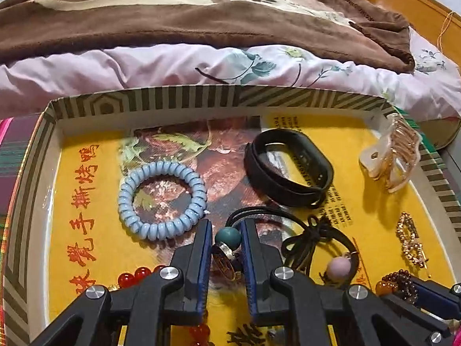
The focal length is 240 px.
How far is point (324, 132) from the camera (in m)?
0.217
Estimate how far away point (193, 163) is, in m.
0.167
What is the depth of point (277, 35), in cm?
49.2
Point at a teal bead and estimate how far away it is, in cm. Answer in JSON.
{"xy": [229, 236], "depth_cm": 11.2}
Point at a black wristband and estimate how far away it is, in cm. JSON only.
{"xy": [289, 193], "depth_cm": 14.9}
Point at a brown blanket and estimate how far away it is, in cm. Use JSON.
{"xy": [108, 4], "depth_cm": 48.5}
